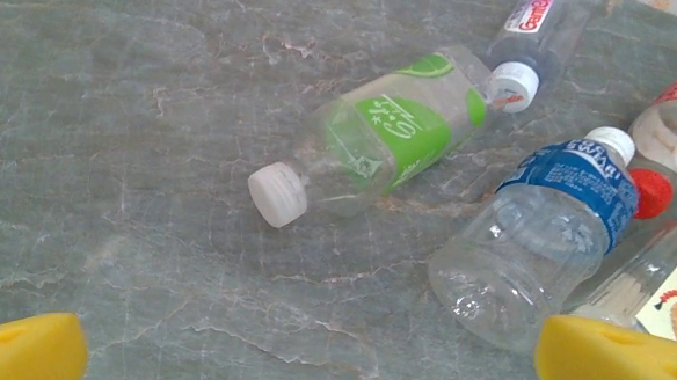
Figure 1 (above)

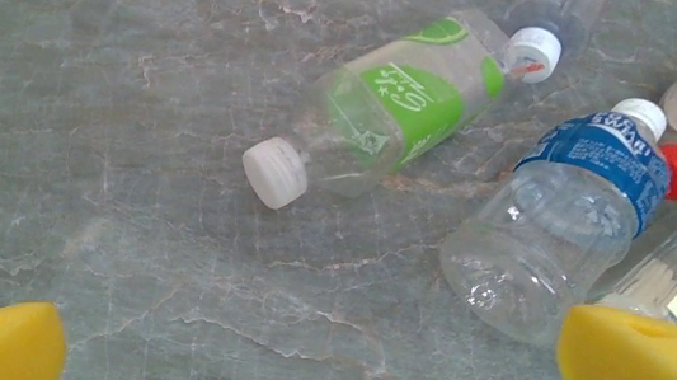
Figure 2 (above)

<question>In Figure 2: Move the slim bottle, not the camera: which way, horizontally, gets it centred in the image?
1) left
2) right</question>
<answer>1) left</answer>
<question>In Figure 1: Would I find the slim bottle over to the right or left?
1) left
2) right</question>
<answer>2) right</answer>
